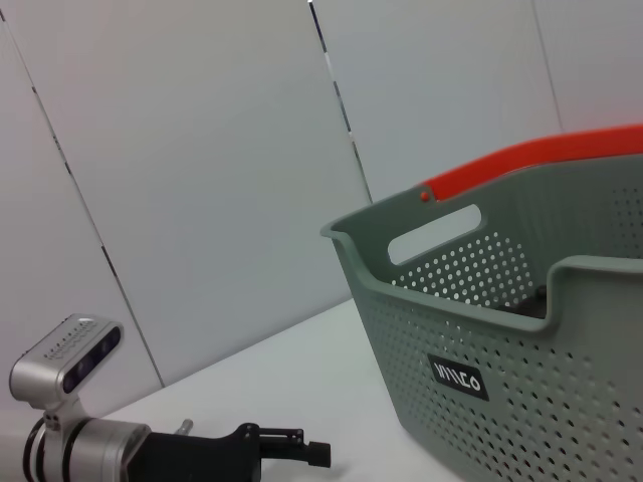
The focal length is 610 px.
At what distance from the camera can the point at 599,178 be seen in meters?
0.551

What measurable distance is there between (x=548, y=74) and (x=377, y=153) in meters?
0.330

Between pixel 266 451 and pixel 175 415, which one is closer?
pixel 266 451

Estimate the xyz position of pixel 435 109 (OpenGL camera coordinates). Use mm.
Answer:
(134, 165, -760)

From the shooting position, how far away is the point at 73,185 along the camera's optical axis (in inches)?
31.46

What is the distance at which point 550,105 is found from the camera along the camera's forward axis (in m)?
0.609

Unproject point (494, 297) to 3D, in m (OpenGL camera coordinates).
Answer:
(0.168, -0.056, -0.614)

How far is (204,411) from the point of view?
724 millimetres

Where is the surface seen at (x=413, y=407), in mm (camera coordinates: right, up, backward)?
(68, -132, -486)

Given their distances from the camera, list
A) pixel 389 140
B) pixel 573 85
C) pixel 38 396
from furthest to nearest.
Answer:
1. pixel 389 140
2. pixel 573 85
3. pixel 38 396

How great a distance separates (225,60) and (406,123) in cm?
26.4

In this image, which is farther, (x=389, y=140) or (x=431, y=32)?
(x=389, y=140)

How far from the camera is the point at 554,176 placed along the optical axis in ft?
1.933

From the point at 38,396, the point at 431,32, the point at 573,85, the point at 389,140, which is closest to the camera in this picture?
the point at 38,396

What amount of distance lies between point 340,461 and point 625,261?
358 millimetres

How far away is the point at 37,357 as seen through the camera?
1.399ft

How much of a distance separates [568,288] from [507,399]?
0.107 metres

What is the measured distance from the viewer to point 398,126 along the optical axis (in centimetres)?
83.3

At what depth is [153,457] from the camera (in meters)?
0.440

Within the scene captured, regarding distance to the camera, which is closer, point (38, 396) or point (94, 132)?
point (38, 396)

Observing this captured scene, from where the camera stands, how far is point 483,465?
1.339ft

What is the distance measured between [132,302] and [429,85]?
488 millimetres

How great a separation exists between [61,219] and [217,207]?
201mm
